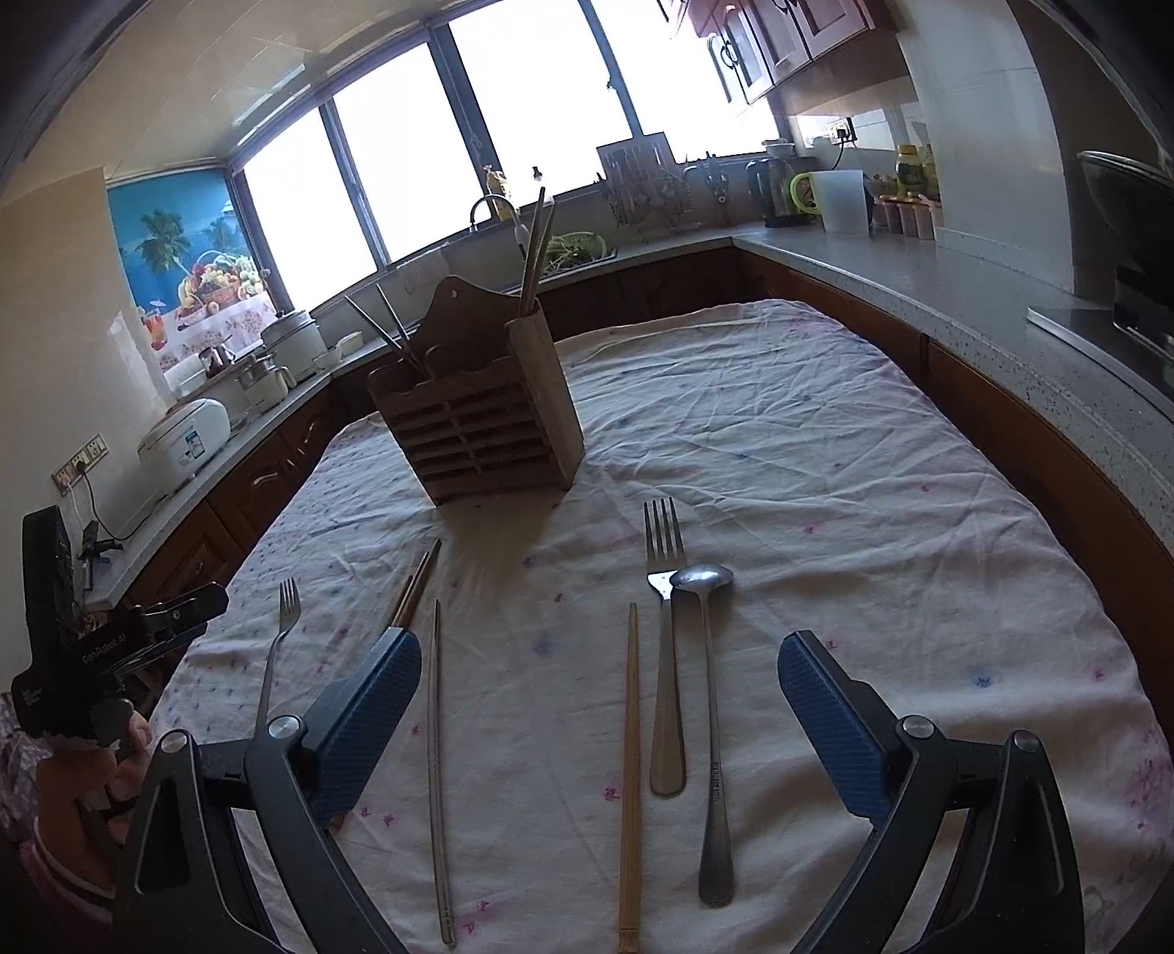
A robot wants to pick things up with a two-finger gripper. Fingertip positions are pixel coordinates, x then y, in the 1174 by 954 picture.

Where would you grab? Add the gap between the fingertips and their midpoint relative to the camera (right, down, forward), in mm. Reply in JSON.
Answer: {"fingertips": [[630, 533], [693, 515]], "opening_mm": 42, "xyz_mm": [41, 13, 284]}

